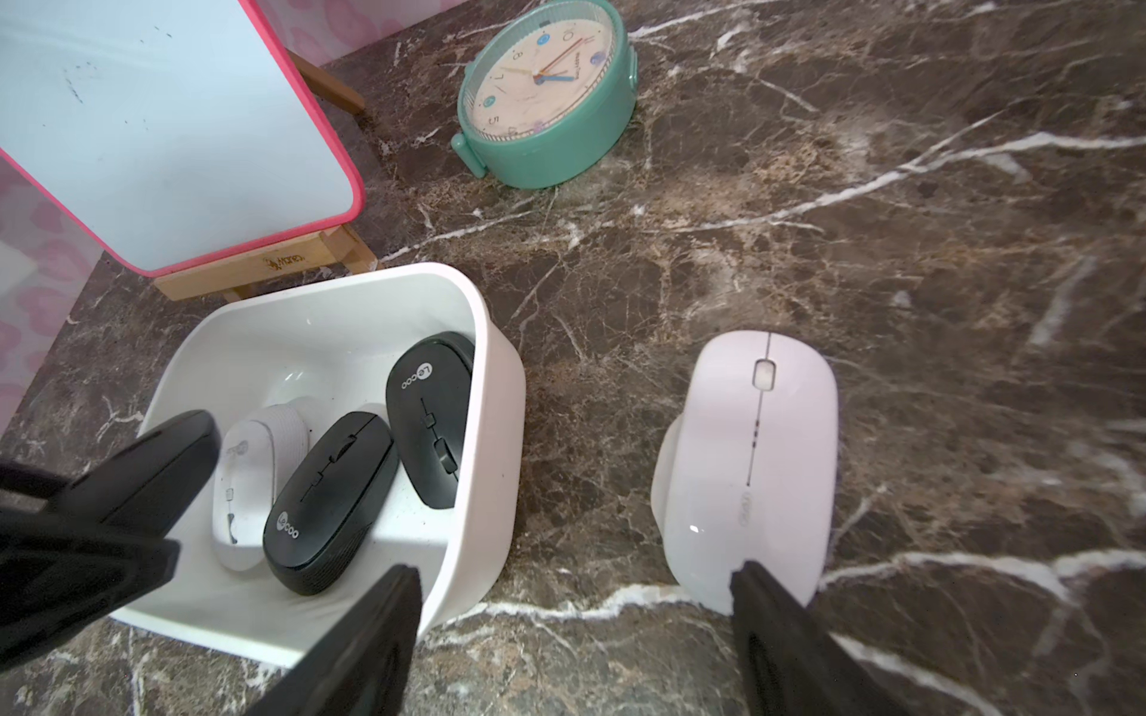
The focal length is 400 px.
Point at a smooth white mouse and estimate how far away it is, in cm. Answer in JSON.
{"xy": [746, 463], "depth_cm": 15.1}
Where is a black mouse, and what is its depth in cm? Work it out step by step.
Position in the image: (328, 503)
Opposite edges: (292, 475), (370, 526)
Apparent span = √((370 − 292)² + (526 − 475)²) = 93 px
Physical span ≈ 5.6 cm
Distance from the camera = focal length × physical span / apparent span = 400 × 5.6 / 93 = 24.1 cm
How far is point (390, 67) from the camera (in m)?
0.434
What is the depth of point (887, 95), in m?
0.215
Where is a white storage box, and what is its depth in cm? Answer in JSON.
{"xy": [304, 346], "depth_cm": 28.9}
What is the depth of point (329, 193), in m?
0.259
